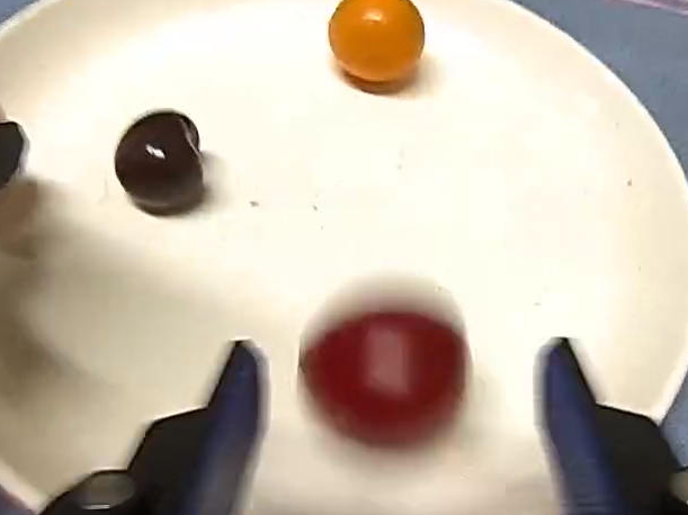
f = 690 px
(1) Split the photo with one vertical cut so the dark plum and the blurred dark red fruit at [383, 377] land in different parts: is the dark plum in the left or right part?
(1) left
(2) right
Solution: (1)
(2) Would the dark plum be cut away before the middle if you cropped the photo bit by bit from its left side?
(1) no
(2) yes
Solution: (2)
